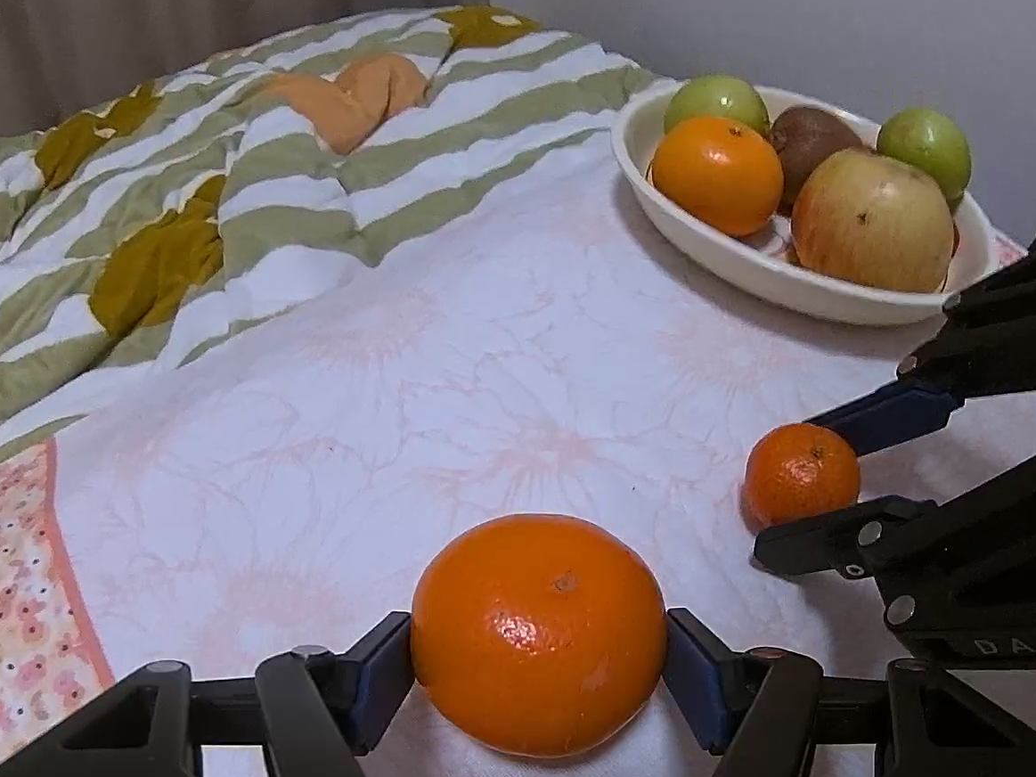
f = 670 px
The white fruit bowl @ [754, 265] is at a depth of 23 centimeters.
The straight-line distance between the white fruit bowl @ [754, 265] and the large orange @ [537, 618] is 17 centimeters.
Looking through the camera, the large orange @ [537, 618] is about 13 centimeters away.
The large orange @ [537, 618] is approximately 5 centimeters in width.
